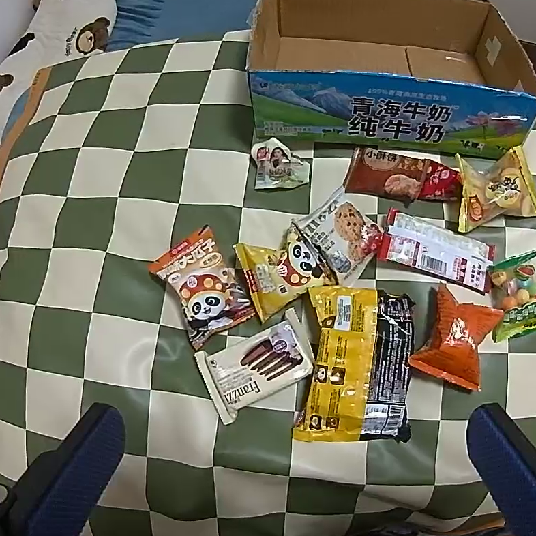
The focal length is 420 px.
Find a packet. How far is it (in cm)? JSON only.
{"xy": [194, 268], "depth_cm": 46.5}
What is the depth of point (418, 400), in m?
0.437
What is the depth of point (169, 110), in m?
0.531
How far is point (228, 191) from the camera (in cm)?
50.6
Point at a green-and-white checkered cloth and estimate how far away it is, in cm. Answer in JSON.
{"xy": [129, 154], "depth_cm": 51.6}
